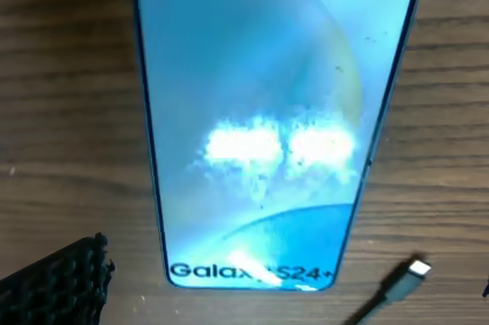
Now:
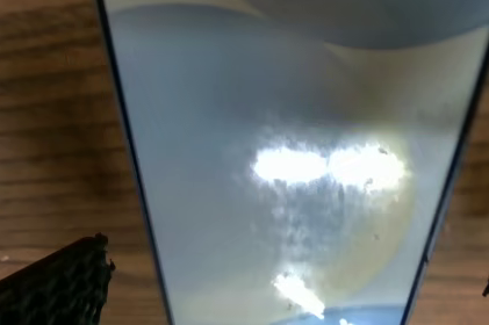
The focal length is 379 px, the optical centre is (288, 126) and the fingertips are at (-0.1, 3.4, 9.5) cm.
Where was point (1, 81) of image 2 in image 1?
[29, 4]
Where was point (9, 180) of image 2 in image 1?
[24, 95]
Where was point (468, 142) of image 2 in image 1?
[400, 67]
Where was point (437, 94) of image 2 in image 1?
[379, 24]
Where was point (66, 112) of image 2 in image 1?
[84, 33]
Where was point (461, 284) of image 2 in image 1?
[396, 191]
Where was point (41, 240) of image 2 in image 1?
[50, 154]
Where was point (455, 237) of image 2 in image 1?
[391, 150]
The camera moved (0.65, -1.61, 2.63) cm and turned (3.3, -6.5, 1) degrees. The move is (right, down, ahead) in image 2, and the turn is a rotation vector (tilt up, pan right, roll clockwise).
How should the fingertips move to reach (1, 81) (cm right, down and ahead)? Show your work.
In image 1: (29, 4)
Lens distortion: small
Corrected for the turn = (29, 4) rotated by (-3.3, 6.5, -1) degrees = (89, 39)
Shift in x = 89 - 1 = 88 px
Pixels from centre = 89 - 288 = -199 px
Depth = (focal length × move right - pixels from centre × move ahead) / shift = (379 × 0.65 - (-199) × 2.63) / 88 = (246.35 - (-523.37)) / 88 = 769.72 / 88 = 8.7 cm
Right of the camera = (x - centre x) × depth / focal length = (1 - 288) × 8.7 / 379 = -6.6 cm
Down from the camera = (y - centre y) × depth / focal length = (81 - 126) × 8.7 / 379 = -1.0 cm
From the fingertips = (right, down, depth) - fingertips = (-6.6, -1.0, 8.7) - (-0.1, 3.4, 9.5) = (-6.5, -4.4, -0.8) cm
Would the fingertips close on that exact spot? no
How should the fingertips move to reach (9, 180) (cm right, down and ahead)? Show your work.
In image 1: (24, 95)
Lens distortion: small
Corrected for the turn = (24, 95) rotated by (-3.3, 6.5, -1) degrees = (84, 122)
Shift in x = 84 - 9 = 75 px
Pixels from centre = 84 - 288 = -204 px
Depth = (focal length × move right - pixels from centre × move ahead) / shift = (379 × 0.65 - (-204) × 2.63) / 75 = (246.35 - (-536.52)) / 75 = 782.87 / 75 = 10.4 cm
Right of the camera = (x - centre x) × depth / focal length = (9 - 288) × 10.4 / 379 = -7.7 cm
Down from the camera = (y - centre y) × depth / focal length = (180 - 126) × 10.4 / 379 = 1.5 cm
From the fingertips = (right, down, depth) - fingertips = (-7.7, 1.5, 10.4) - (-0.1, 3.4, 9.5) = (-7.6, -1.9, 0.9) cm
Would the fingertips close on that exact spot? no
